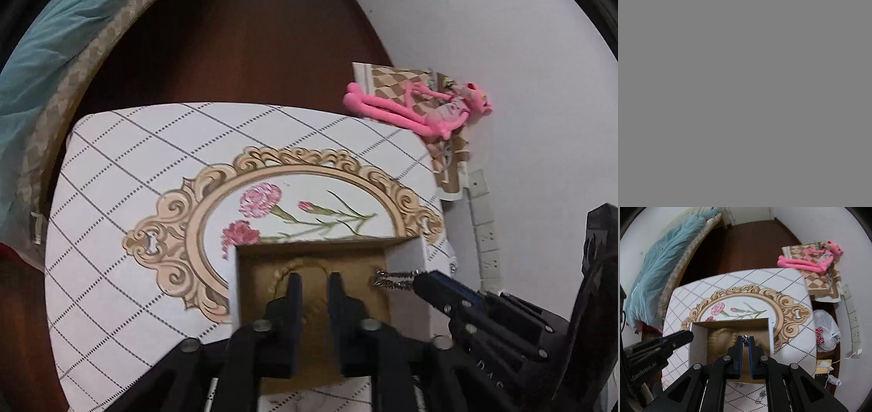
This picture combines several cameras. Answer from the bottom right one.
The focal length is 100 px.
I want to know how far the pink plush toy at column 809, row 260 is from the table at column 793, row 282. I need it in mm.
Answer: 487 mm
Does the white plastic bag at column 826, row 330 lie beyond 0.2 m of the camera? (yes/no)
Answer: Yes
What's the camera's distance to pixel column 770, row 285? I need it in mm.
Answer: 268 mm
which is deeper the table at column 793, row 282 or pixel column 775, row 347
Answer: The table at column 793, row 282
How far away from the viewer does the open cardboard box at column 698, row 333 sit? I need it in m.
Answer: 0.221 m
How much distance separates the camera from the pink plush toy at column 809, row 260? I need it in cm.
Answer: 50.1 cm
